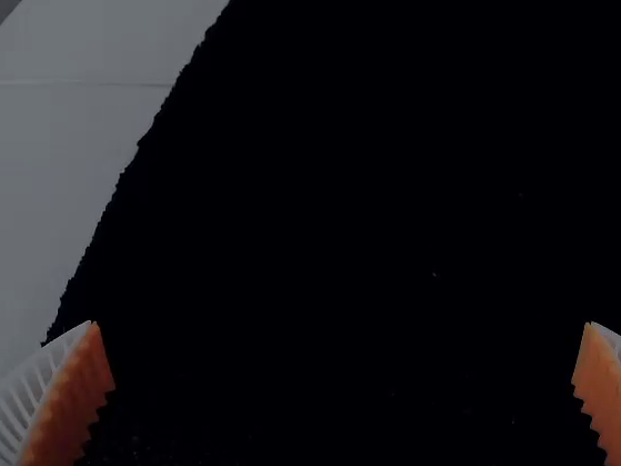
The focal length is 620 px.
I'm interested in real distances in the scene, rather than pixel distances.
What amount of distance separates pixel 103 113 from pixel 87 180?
4.5cm

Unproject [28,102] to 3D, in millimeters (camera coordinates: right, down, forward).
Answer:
(-166, -76, 312)

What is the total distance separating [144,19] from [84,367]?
28.6cm

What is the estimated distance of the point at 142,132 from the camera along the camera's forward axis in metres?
0.278

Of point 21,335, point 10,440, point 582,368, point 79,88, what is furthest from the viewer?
point 79,88

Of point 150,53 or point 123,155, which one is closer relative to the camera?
point 123,155

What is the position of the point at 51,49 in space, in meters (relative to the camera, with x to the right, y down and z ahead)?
(-0.168, -0.117, 0.340)

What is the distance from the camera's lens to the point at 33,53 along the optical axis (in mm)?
342

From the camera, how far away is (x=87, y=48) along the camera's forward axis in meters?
0.331

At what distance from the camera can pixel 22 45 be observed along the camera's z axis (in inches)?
13.88

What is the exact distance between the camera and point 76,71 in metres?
0.319

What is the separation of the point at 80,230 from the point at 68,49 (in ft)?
0.495

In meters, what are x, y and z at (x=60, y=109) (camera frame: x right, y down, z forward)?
(-0.138, -0.067, 0.301)

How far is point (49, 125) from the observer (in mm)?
295

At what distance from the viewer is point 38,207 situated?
0.262 meters

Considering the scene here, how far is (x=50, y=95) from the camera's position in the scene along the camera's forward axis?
12.24 inches

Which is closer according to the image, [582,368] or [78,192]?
[582,368]

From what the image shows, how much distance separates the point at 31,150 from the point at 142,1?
12.8 centimetres

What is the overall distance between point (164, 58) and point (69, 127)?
0.064 meters

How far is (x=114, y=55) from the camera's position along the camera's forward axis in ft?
1.051

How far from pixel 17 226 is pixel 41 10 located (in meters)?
0.206

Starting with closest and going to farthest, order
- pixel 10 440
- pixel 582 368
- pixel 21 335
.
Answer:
pixel 10 440 < pixel 582 368 < pixel 21 335

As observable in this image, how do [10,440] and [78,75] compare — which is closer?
[10,440]
